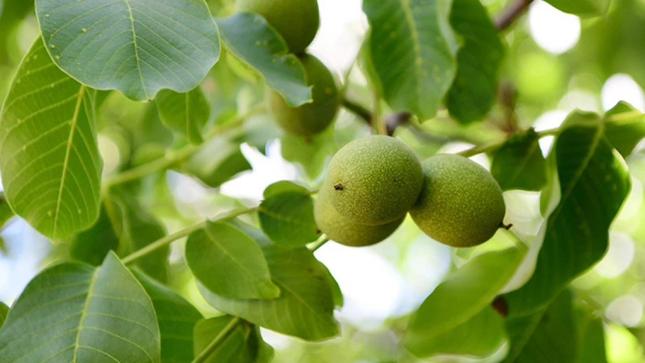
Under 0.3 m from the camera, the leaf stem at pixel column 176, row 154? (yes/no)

No.

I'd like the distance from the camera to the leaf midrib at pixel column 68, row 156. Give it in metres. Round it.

The depth is 0.42 m.

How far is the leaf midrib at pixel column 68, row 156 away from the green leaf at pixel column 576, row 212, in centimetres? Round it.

That's roughly 23 cm.

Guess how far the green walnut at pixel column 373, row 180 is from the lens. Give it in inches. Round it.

Roughly 15 in from the viewpoint.

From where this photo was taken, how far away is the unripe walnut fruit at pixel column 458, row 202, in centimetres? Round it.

Its depth is about 40 cm.

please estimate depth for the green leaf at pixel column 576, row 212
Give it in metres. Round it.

About 0.42 m from the camera.

